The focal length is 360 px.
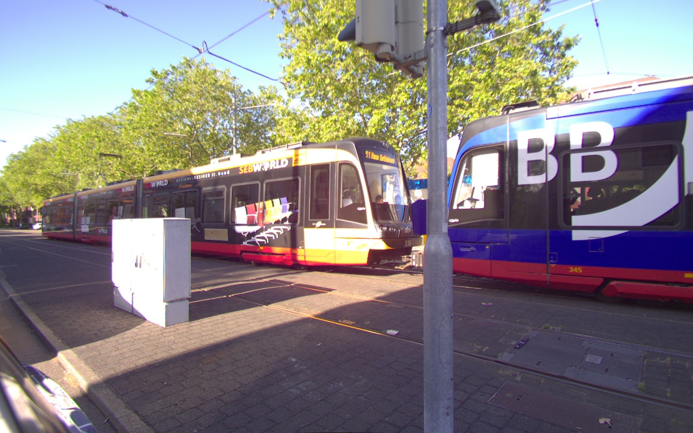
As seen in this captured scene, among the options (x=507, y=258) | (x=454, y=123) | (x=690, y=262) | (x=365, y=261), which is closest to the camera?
(x=454, y=123)

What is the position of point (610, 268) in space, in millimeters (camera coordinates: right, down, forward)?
(4138, 793, 5542)

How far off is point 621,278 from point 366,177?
6.58m

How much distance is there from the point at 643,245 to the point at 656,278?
0.49 m

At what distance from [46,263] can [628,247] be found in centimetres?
1659

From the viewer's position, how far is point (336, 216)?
8395 mm

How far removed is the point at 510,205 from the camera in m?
6.65

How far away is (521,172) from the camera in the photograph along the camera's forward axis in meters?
6.46

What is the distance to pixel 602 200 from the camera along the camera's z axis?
561 centimetres

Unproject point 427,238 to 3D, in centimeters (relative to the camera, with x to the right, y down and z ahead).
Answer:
(221, 58, 917)

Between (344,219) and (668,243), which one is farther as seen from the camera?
(344,219)

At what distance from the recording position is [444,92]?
193 centimetres

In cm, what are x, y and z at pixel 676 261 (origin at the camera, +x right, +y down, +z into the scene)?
(478, 64, 512)

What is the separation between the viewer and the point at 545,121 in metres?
6.13

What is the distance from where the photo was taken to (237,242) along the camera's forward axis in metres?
11.0

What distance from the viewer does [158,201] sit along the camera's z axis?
1484cm

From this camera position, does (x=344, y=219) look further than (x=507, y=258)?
Yes

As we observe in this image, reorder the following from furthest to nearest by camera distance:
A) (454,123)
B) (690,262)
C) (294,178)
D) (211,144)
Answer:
(211,144)
(294,178)
(690,262)
(454,123)

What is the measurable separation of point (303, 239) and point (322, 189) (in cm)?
135

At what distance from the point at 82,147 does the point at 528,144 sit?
4696cm

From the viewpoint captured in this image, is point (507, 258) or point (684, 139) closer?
point (684, 139)

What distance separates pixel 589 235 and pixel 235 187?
9215 millimetres

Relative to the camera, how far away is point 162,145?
92.7 ft
